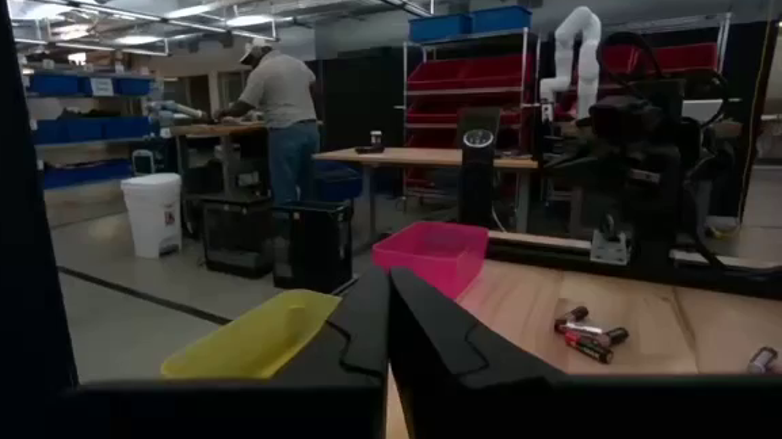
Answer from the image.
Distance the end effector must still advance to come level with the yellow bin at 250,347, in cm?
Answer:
Estimated 25.8 cm.
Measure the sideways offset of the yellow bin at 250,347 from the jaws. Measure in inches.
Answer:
For the yellow bin at 250,347: 4.3 in to the left.
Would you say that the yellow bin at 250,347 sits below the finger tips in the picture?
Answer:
Yes.
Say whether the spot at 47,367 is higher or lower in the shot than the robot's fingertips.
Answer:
In the shot, the spot at 47,367 appears lower than the robot's fingertips.
